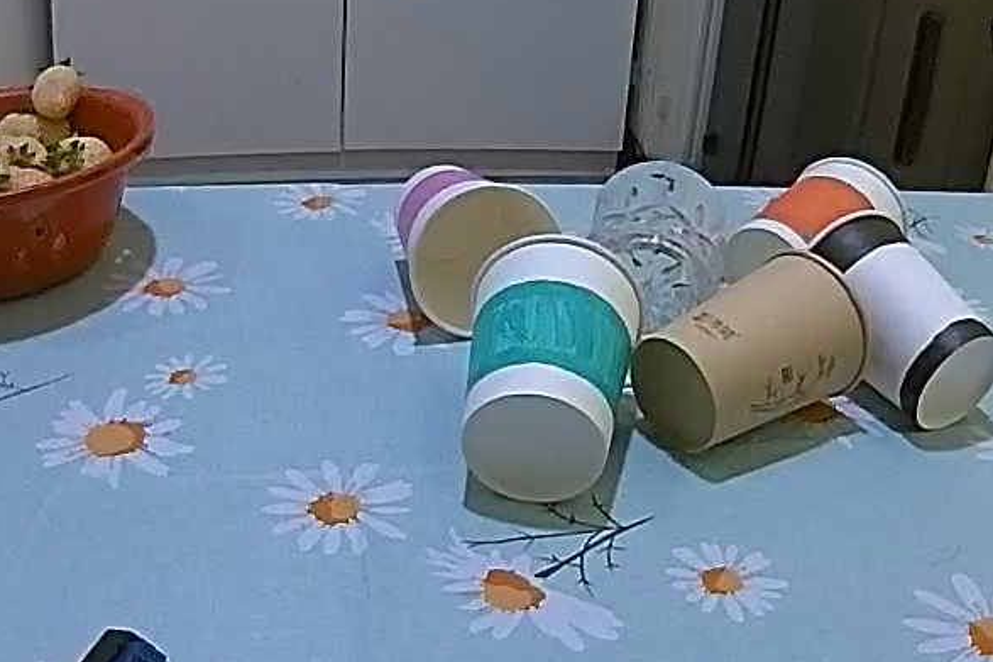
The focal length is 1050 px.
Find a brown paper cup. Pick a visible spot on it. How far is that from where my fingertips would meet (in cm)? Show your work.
Where the fingertips would meet: pixel (592, 623), depth ≈ 13.1 cm
Brown paper cup: pixel (772, 344), depth ≈ 42.2 cm
Ahead = object depth - fingertip depth = 42.2 - 13.1 = 29.1 cm
Right of the fingertips ≈ 7.2 cm
Down from the fingertips ≈ -3.7 cm
Straight-line distance = √(ahead² + right² + down²) = √(29.1² + 7.2² + (-3.7)²) = 30.2 cm
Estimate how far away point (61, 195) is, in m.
0.448
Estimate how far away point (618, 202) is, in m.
0.509
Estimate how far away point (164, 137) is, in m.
1.676
